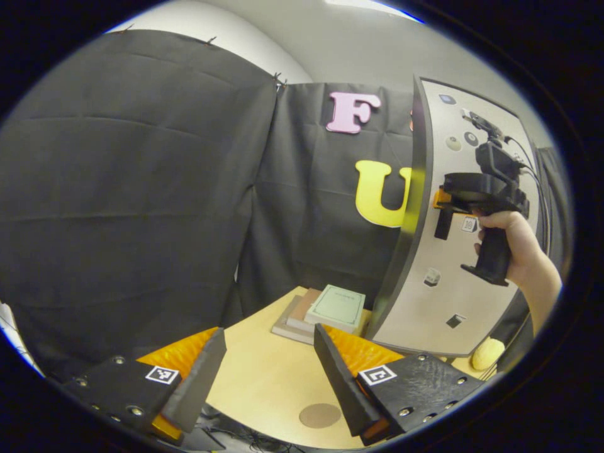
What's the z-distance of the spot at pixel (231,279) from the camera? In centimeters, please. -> about 100.8 cm
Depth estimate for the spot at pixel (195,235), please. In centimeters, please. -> about 75.4 cm
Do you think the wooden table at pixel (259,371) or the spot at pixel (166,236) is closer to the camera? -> the wooden table at pixel (259,371)
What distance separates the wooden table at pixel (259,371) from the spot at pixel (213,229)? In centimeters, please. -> about 68.4 cm
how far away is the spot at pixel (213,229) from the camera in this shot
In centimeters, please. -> about 83.7 cm
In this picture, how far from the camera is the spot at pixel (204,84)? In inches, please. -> about 22.7 in
